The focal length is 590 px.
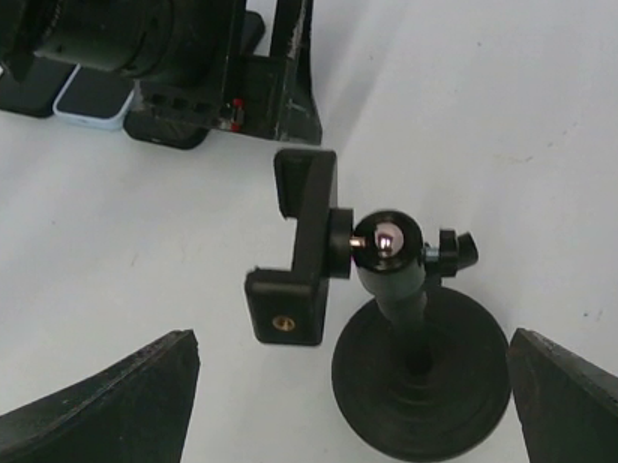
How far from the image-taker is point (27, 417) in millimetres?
92

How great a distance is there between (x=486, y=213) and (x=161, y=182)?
259mm

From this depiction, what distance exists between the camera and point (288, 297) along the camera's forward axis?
18.8 cm

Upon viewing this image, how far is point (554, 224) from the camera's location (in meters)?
0.391

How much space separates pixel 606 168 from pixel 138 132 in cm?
36.9

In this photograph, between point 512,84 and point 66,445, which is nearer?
point 66,445

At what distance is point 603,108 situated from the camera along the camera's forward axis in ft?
1.395

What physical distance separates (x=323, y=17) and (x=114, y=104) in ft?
0.648

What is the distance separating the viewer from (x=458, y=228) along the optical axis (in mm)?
407

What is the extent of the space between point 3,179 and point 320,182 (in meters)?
0.411

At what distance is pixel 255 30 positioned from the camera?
0.538m

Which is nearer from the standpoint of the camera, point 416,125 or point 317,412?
point 317,412

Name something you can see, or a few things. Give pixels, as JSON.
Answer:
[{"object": "phone stand", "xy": [395, 346]}]

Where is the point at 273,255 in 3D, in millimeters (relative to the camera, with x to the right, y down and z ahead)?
(-25, 18, 431)

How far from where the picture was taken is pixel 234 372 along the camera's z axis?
394 millimetres

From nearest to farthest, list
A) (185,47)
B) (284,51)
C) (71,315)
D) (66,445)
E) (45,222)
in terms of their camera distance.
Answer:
(66,445), (185,47), (284,51), (71,315), (45,222)

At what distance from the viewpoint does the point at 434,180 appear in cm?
43.0

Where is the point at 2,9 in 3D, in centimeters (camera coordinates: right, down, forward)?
(-13.0, -9.4, 26.6)
